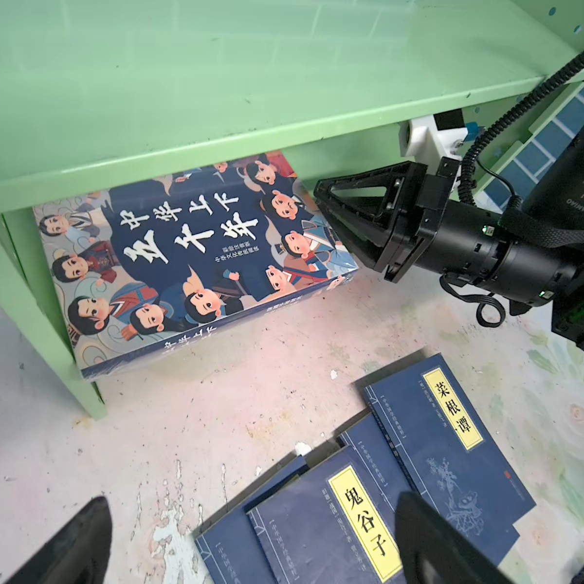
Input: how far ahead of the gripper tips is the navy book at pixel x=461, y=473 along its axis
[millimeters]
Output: 196mm
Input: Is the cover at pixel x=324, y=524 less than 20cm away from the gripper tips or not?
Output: No
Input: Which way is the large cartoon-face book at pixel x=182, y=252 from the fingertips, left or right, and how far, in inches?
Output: Left by 2.0in
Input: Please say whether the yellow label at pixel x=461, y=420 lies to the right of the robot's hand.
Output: Yes
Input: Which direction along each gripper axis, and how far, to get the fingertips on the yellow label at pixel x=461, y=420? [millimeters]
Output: Right by 262mm; down by 197mm; forward by 243mm
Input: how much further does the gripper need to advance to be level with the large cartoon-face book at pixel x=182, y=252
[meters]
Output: 0.191m
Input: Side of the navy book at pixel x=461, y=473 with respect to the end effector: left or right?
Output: Right
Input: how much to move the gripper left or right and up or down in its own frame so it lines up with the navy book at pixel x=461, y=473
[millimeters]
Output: Right by 243mm; down by 226mm
